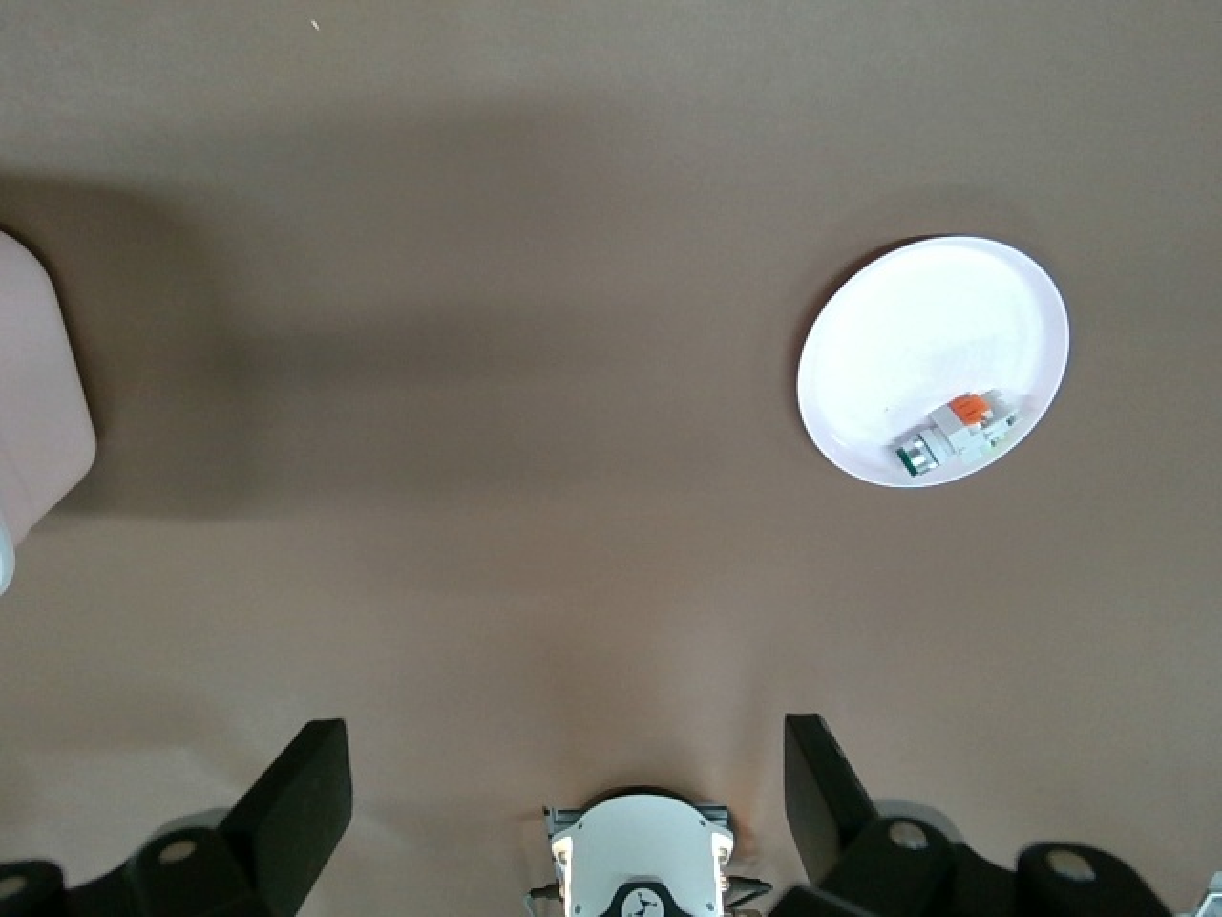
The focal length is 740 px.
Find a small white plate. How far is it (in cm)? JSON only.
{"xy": [951, 316], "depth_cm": 50.7}
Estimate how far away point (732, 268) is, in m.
0.495
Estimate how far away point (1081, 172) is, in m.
0.466
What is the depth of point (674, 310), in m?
0.509
